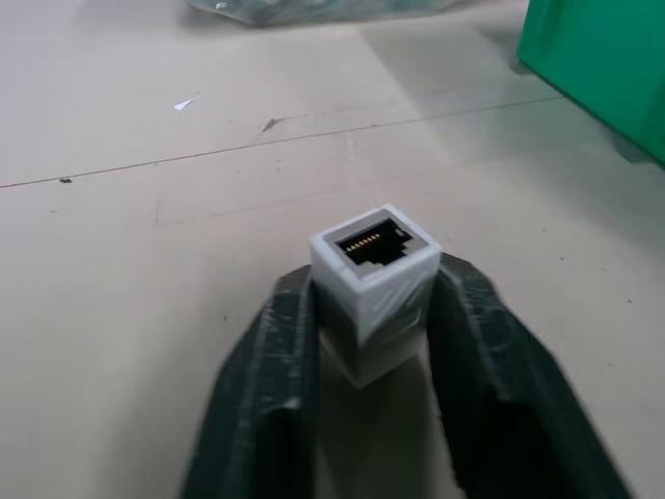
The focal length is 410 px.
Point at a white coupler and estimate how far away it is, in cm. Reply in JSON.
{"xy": [373, 279], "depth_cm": 7.6}
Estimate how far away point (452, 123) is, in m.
0.180
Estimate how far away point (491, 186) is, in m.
0.150
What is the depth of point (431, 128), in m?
0.177
